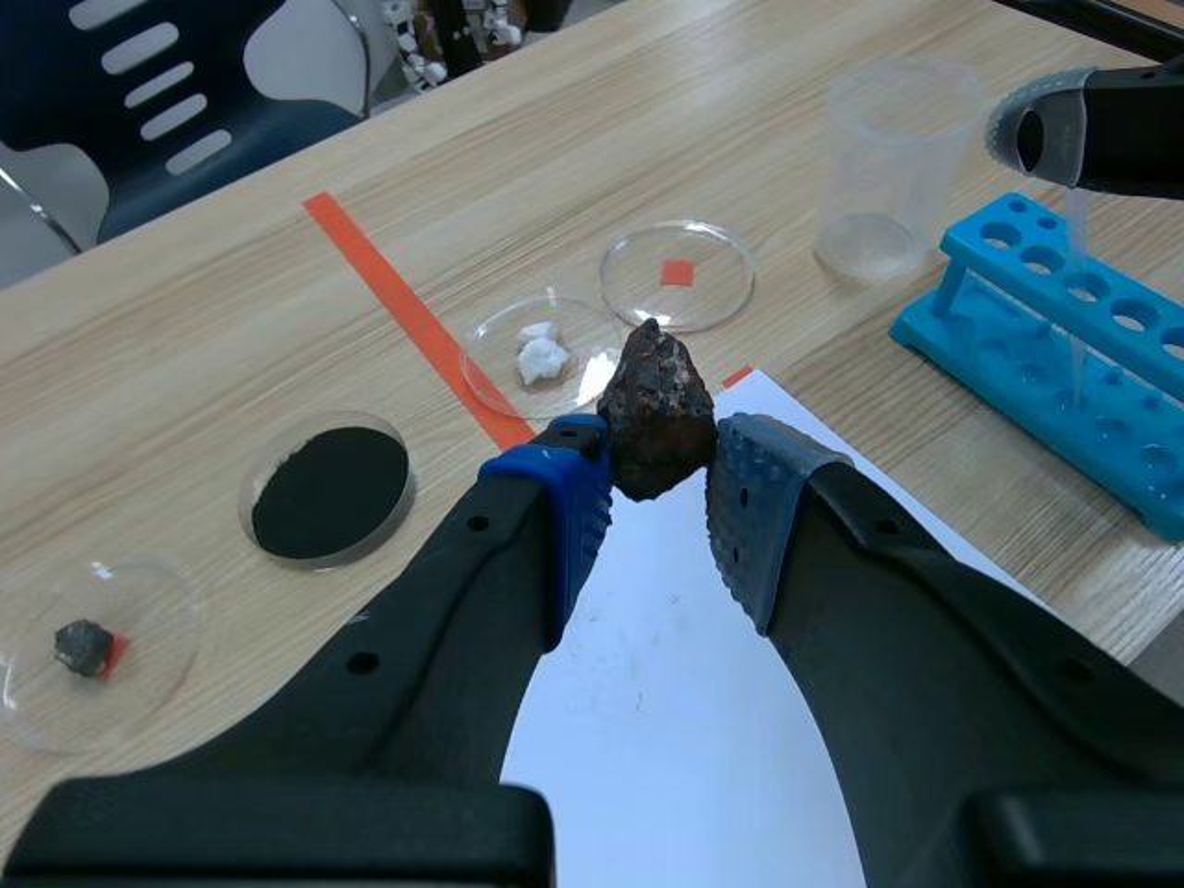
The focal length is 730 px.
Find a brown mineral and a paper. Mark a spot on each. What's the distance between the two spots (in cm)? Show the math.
Brown mineral: pixel (655, 406), depth ≈ 14.5 cm
Paper: pixel (668, 739), depth ≈ 28.8 cm
Gap in the image plane ≈ 12.3 cm
Depth gap = 28.8 - 14.5 = 14.3 cm
Distance = √(gap in the image plane² + depth gap²) = √(12.3² + 14.3²) = 18.9 cm
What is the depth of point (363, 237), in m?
0.483
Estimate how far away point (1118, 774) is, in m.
0.062
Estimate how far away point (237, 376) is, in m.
0.421
